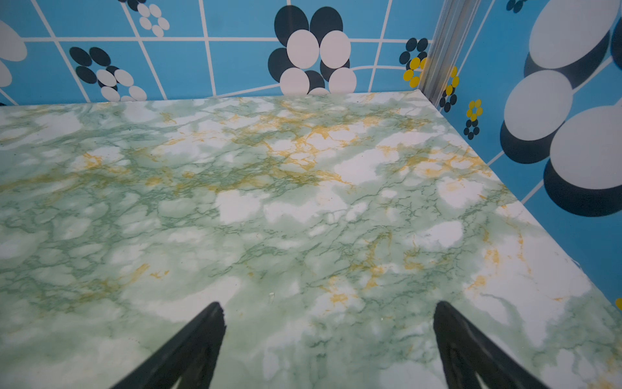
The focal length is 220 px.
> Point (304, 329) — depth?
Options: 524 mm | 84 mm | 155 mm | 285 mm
155 mm
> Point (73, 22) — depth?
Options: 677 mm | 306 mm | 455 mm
306 mm
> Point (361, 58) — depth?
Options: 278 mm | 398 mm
398 mm
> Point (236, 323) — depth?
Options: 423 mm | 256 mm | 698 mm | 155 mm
155 mm
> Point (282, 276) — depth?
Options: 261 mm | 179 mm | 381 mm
179 mm
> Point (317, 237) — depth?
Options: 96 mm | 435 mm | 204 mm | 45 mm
204 mm
